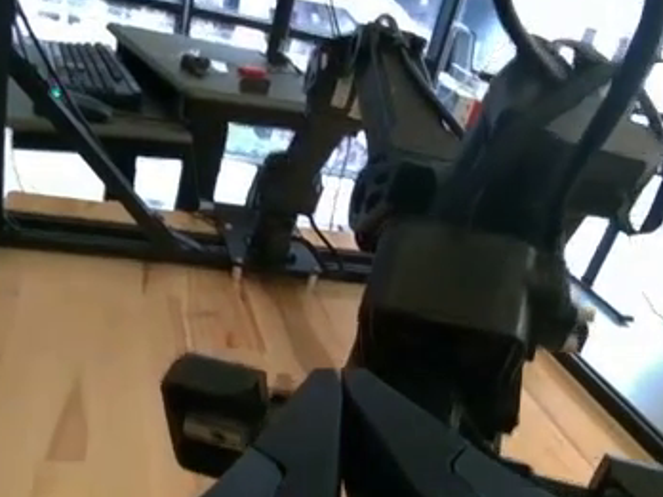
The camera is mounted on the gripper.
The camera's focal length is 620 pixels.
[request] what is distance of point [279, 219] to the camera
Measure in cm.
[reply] About 81 centimetres
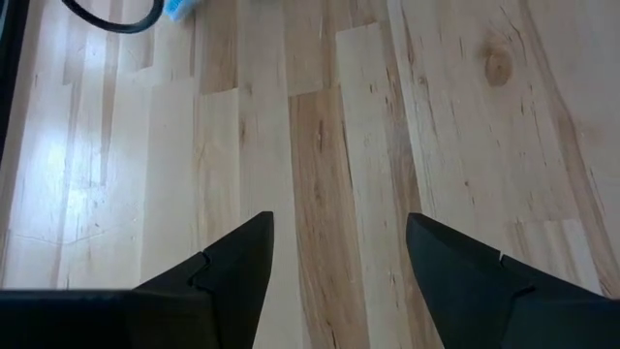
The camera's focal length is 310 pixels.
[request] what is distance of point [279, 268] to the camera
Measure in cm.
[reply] About 22 centimetres
